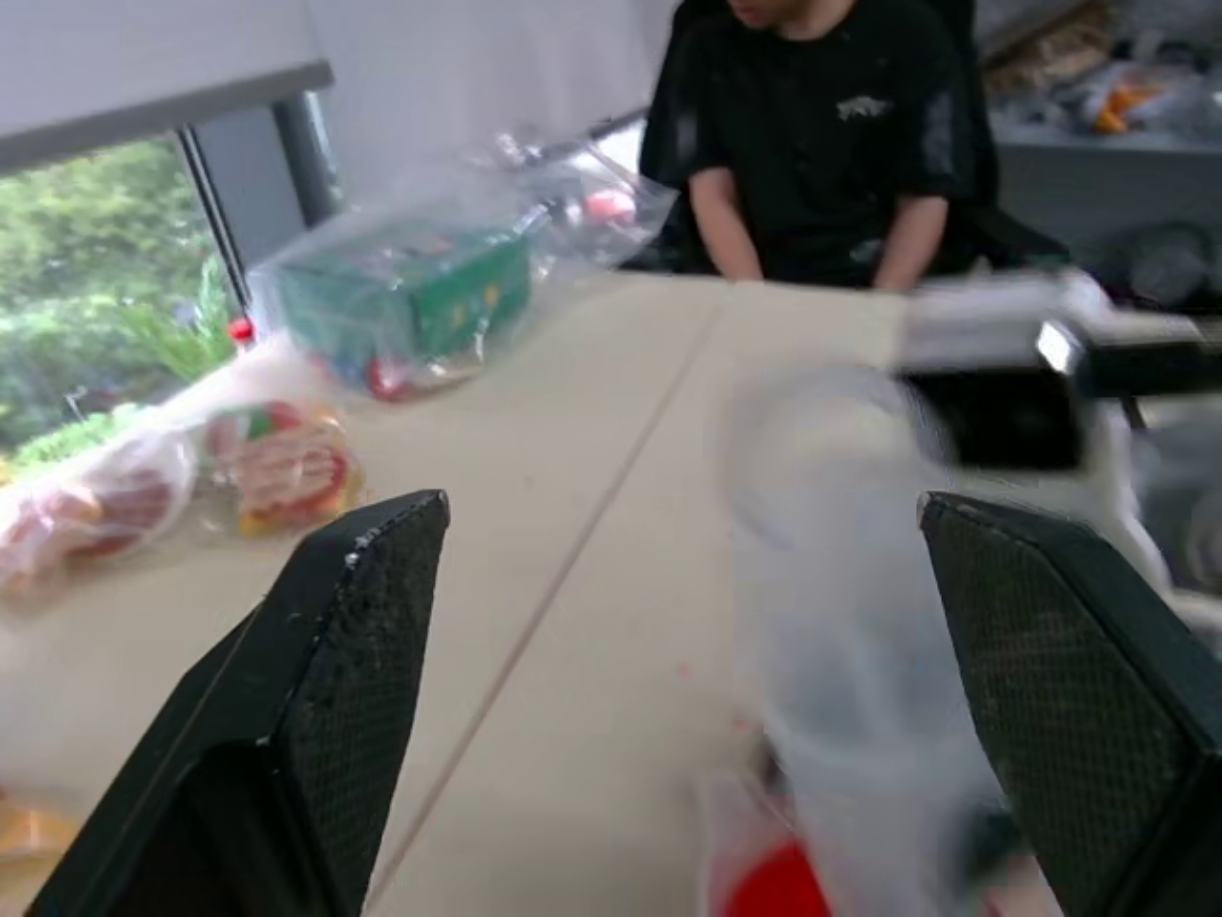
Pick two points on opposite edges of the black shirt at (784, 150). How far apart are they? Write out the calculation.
Physical size ≈ 40.9 cm
Edge pixels: (679, 164), (969, 128)
Apparent size = √((969 - 679)² + (164 - 128)²) = 292 px
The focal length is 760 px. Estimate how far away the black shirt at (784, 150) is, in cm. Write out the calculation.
Distance from the camera = focal length · physical size / apparent size = 760 · 40.9 / 292 = 106.5 cm
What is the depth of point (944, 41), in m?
1.00
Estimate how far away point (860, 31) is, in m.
1.00
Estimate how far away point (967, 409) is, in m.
0.19
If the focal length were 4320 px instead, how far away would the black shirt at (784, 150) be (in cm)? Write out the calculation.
Distance from the camera = focal length · physical size / apparent size = 4320 · 40.9 / 292 = 605.1 cm
